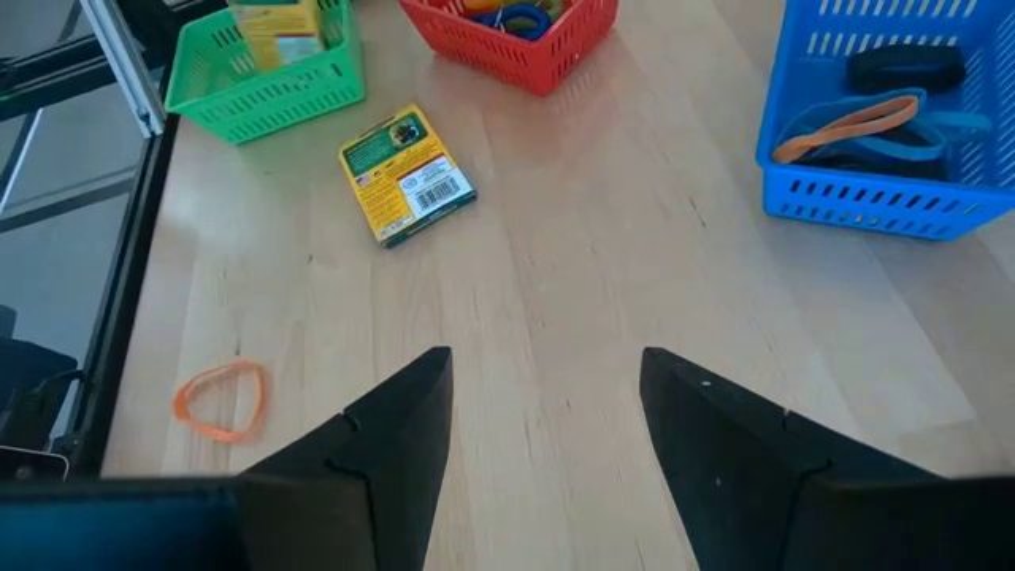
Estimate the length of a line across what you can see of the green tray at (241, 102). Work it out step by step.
Actual span ≈ 15.3 cm
Edges: (171, 82), (362, 64)
Span in the image = √((362 - 171)² + (82 - 64)²) = 192 px
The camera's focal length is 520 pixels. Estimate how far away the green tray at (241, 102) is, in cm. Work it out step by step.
Depth = focal length · actual span / span in the image = 520 · 15.3 / 192 = 41.4 cm
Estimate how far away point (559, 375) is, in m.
0.278
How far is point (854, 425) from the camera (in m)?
0.234
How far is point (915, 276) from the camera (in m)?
0.258
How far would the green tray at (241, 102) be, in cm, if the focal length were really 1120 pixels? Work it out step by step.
Depth = focal length · actual span / span in the image = 1120 · 15.3 / 192 = 89.2 cm
